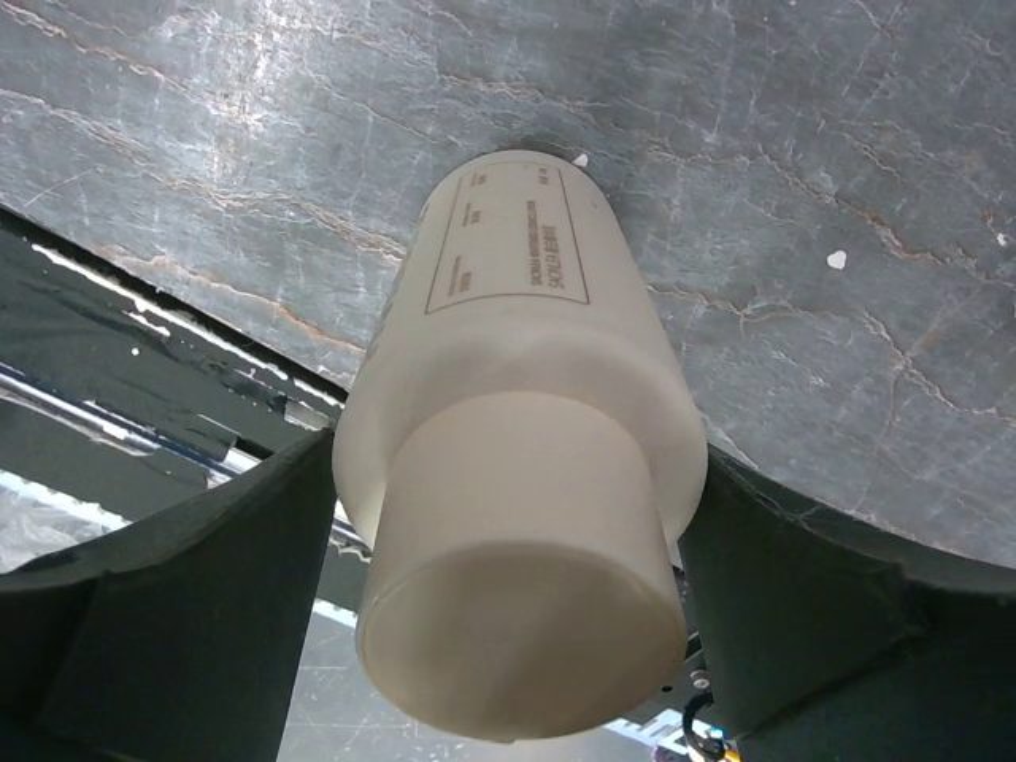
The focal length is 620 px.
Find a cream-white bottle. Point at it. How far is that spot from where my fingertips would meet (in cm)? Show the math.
Where the fingertips would meet: at (500, 453), depth: about 14.9 cm
Cream-white bottle: at (508, 318), depth: about 10.1 cm
Forward = object depth - fingertip depth = 10.1 - 14.9 = -4.8 cm
Right of the fingertips: about 0.2 cm
Down from the fingertips: about -2.7 cm
Distance = sqrt(forward^2 + right^2 + down^2) = sqrt((-4.8)^2 + 0.2^2 + (-2.7)^2) = 5.5 cm
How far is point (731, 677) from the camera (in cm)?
10.6
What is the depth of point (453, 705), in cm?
8.8
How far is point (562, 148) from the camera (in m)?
0.20
